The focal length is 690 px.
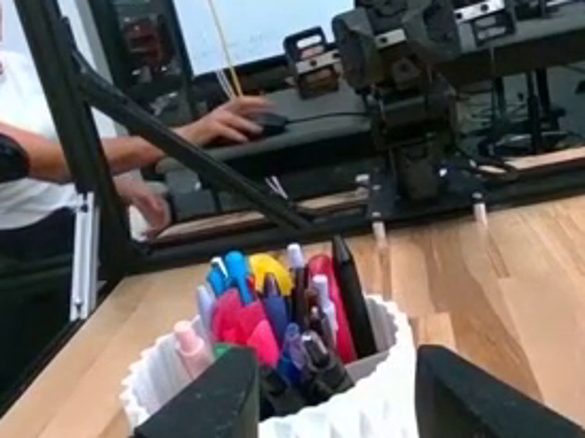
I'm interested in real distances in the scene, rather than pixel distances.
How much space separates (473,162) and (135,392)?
60.1 cm

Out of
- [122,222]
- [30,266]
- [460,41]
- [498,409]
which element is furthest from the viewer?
[30,266]

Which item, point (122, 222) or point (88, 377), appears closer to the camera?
point (88, 377)

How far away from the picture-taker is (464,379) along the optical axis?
0.297ft

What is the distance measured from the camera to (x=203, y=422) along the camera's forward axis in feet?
0.247

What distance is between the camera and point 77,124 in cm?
77.5

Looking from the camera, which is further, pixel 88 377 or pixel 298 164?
pixel 298 164

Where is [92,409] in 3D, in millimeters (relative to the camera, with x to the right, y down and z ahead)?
(-153, 146, 520)

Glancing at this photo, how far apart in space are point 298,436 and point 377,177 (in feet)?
2.109

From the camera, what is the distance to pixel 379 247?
0.709 m

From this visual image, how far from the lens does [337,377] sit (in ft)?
0.776

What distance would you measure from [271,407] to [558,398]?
235 millimetres

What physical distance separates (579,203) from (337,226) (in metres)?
0.252

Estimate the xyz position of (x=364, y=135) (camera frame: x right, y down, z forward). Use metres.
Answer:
(0.109, -0.125, 1.053)

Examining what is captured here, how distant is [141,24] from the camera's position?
2520 millimetres

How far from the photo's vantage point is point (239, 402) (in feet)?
0.267

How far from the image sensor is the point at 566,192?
0.729m

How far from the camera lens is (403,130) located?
2.391ft

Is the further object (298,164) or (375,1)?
(298,164)

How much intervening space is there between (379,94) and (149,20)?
1.997 metres

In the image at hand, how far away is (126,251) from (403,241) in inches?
12.99

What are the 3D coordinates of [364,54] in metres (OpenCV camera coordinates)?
(0.056, -0.128, 0.546)

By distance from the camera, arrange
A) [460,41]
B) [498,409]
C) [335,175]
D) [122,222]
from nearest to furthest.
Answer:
[498,409], [460,41], [122,222], [335,175]
